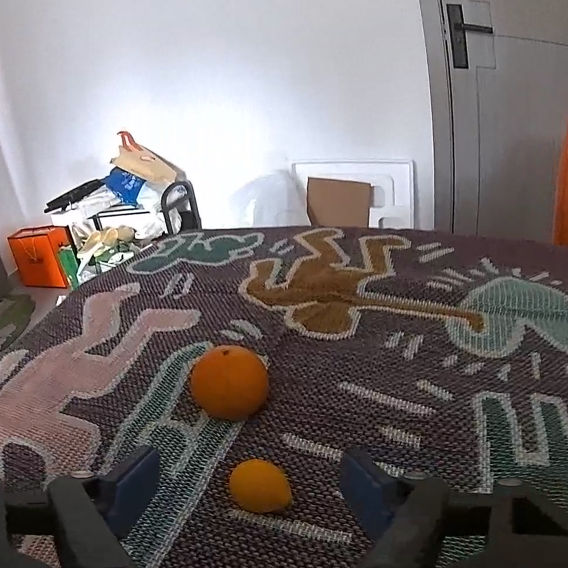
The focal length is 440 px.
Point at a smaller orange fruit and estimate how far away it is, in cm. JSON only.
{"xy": [259, 487], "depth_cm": 17.8}
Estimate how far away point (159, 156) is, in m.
1.76
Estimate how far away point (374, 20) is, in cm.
111.9
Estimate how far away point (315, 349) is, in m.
0.27
